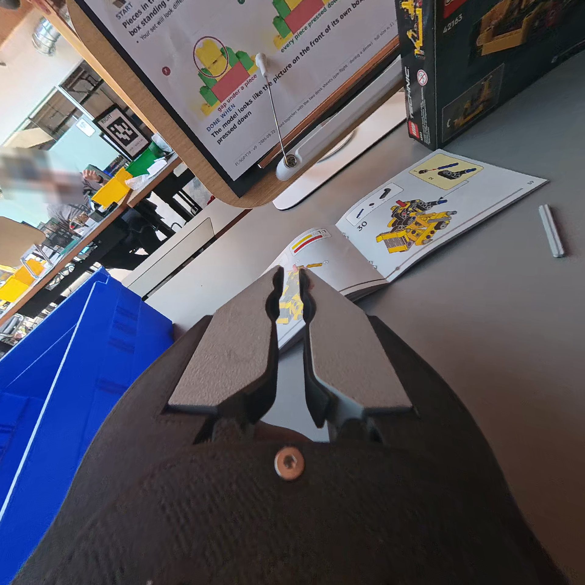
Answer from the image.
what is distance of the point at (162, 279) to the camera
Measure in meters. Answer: 0.437 m from the camera.
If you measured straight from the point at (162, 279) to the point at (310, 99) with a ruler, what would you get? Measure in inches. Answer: approx 14.2 in
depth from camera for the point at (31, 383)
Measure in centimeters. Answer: Around 30.1 cm.
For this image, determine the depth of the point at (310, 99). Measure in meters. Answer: It's 0.229 m away.
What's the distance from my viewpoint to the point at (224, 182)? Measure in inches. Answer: Estimated at 9.5 in.
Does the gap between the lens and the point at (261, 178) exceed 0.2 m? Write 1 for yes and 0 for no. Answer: 1
